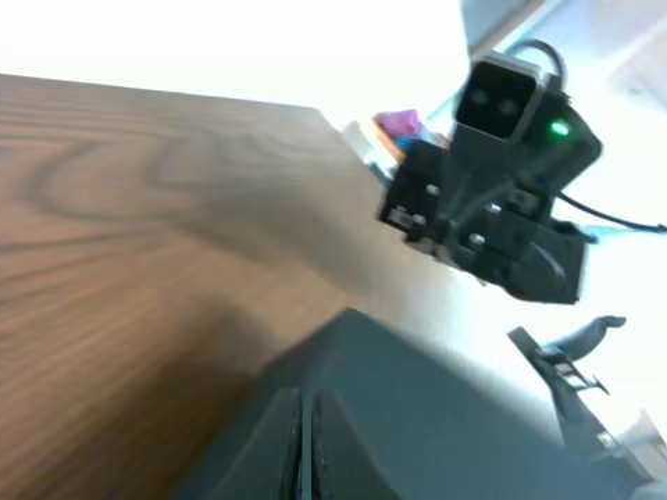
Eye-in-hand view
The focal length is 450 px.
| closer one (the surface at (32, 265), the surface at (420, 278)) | The surface at (32, 265) |
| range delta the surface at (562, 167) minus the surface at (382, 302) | -239 mm |
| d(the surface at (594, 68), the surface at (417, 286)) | 2438 mm |
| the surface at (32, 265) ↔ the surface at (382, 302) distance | 426 mm |
